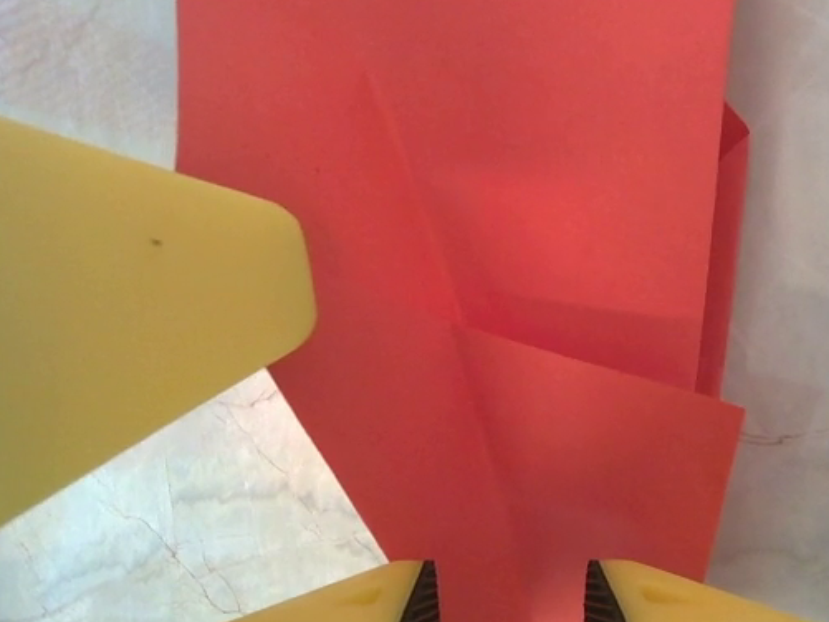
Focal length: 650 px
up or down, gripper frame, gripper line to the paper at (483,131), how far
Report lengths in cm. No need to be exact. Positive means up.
5
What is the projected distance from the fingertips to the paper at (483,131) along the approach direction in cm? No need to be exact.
6
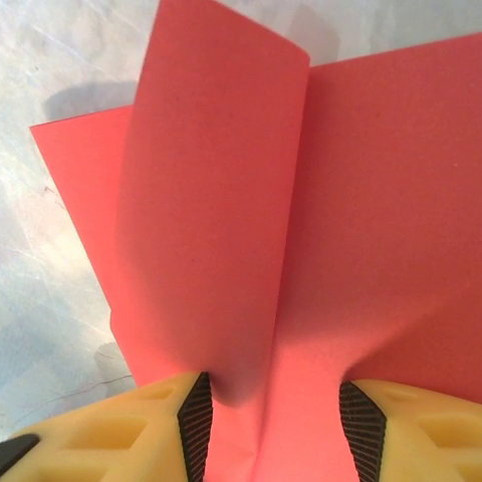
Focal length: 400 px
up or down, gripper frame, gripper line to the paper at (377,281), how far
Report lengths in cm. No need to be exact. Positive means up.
3
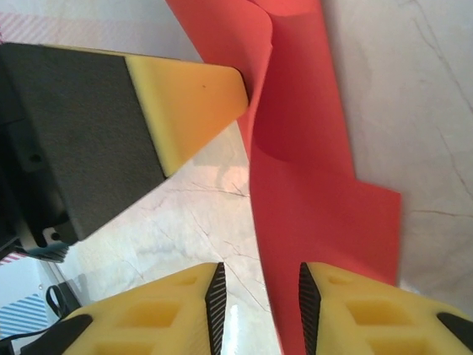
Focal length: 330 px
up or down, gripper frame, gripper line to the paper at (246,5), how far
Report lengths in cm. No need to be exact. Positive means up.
7
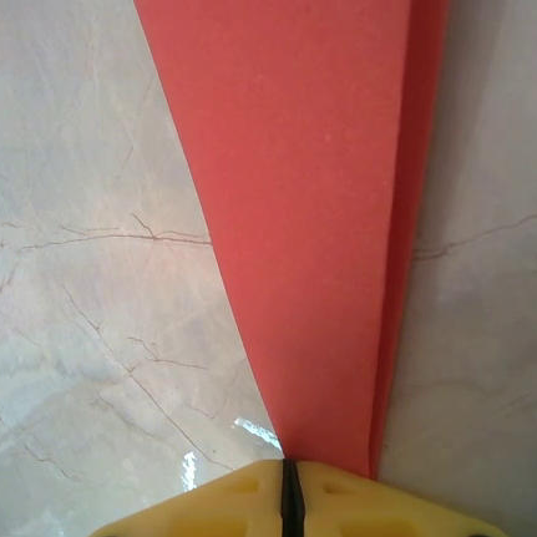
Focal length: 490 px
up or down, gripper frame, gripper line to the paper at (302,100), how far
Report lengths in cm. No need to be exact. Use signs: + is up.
7
